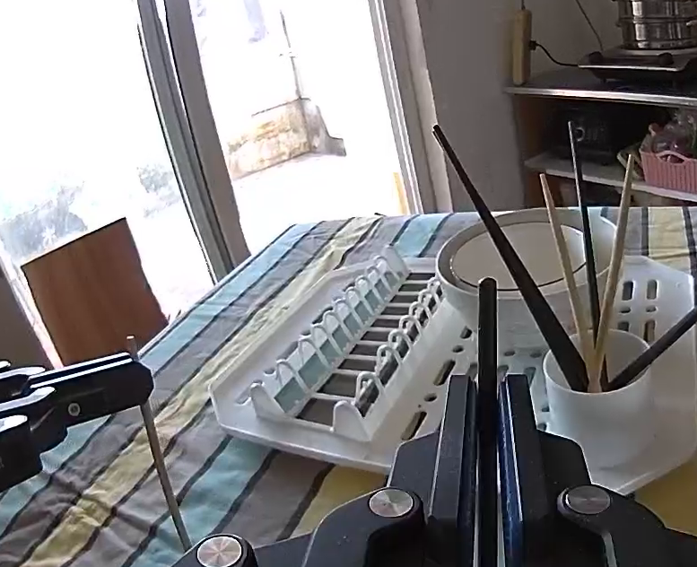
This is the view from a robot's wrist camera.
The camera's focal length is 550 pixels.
In this image, the depth of point <533, 102> is roughly 1.61 meters.
The actual distance between point <241, 89> and point <29, 215> is close to 1.72 meters.
The distance of point <535, 119> from point <311, 24> is about 1.53 meters.
The range from the camera to point <535, 119> is 1.64 meters.
As the crow flies, point <533, 102> to point <278, 208> is 1.57 meters.
Seen from the camera, point <311, 24> lies at a depth of 2.66 meters.
Comparing how far point <29, 215> and point <623, 556> are from the camera, the farther is point <29, 215>.
Along the camera's viewing axis, point <241, 89> is 2.67 meters out.
